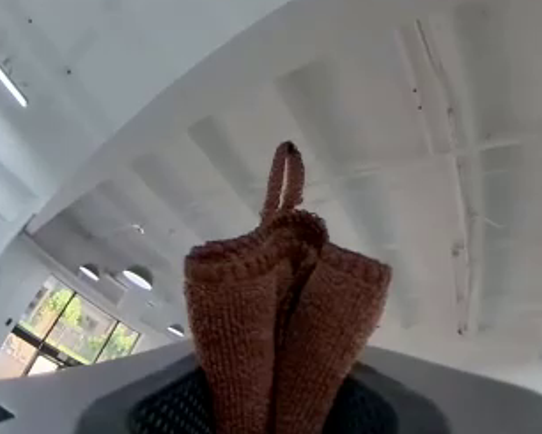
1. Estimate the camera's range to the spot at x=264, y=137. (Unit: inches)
About 122.1 inches from the camera.
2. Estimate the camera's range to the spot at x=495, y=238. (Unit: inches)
About 109.0 inches from the camera.
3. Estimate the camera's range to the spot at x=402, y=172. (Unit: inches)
About 105.8 inches from the camera.
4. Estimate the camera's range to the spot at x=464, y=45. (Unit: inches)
About 61.6 inches from the camera.
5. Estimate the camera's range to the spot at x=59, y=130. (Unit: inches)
About 167.8 inches from the camera.
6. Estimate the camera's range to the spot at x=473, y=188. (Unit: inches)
About 95.7 inches from the camera.
